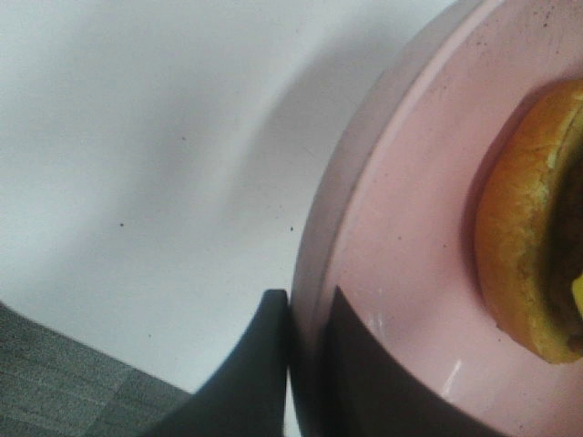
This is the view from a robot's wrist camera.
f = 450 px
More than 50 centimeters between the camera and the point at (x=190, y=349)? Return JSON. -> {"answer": false}
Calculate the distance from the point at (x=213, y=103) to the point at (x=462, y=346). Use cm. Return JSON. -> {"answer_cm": 13.5}
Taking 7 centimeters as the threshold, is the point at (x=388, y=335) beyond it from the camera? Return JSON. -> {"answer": true}
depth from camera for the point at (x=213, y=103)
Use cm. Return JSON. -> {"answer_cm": 19.7}
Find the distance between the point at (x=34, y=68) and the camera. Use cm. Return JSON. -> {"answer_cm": 15.8}
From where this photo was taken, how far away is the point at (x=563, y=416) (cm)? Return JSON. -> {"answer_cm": 16.6}
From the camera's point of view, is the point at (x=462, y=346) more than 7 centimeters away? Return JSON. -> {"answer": true}
